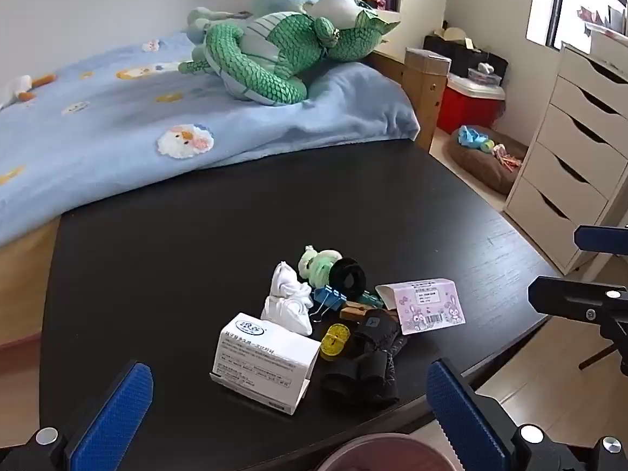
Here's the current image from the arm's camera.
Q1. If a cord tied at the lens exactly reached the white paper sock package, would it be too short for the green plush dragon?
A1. yes

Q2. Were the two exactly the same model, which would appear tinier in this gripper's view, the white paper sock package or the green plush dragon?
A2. the green plush dragon

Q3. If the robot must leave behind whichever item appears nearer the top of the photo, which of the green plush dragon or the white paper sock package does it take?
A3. the white paper sock package

